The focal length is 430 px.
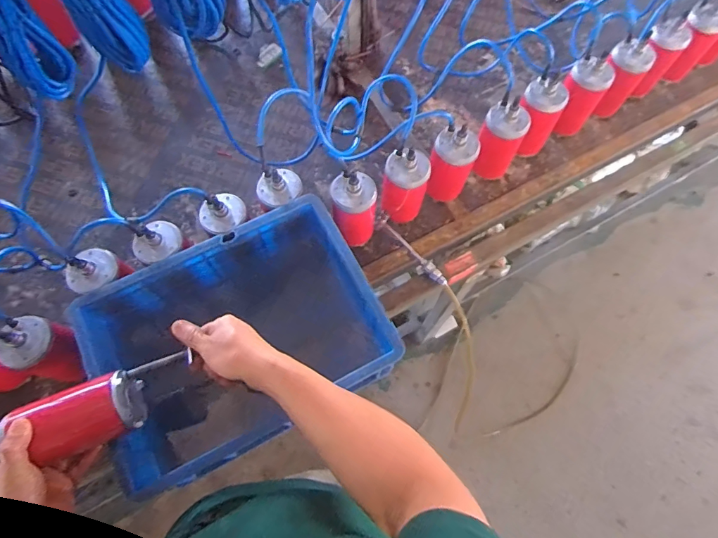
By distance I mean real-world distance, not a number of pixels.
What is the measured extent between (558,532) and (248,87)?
4.939 feet

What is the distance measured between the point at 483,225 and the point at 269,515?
2.042ft

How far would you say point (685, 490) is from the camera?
136.3 cm

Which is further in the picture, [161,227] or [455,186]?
[455,186]

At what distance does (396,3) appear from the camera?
3.378 ft

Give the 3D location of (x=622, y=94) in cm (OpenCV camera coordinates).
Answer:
(54.3, -35.9, 88.6)

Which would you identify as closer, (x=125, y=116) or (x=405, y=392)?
(x=125, y=116)

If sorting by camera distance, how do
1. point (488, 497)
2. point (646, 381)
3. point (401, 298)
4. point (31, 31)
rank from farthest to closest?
point (646, 381) > point (488, 497) > point (401, 298) > point (31, 31)

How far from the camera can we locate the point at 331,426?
1.543ft

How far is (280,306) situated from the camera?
817 mm

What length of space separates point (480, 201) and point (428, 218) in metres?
0.12

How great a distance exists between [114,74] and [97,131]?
0.442ft

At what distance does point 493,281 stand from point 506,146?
2.326 feet

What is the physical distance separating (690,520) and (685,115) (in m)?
1.24

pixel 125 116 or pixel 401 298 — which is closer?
pixel 401 298

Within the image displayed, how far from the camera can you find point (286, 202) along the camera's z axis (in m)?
0.69

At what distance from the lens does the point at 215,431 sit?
710 mm

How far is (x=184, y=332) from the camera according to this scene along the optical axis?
536 mm

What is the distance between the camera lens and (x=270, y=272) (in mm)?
790

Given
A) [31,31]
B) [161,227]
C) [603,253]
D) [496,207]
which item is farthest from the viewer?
[603,253]

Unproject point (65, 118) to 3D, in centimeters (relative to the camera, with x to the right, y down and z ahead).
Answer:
(-59.9, -30.6, 87.6)

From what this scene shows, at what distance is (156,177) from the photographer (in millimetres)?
835

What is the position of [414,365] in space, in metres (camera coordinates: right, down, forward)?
(0.189, 0.331, 1.468)
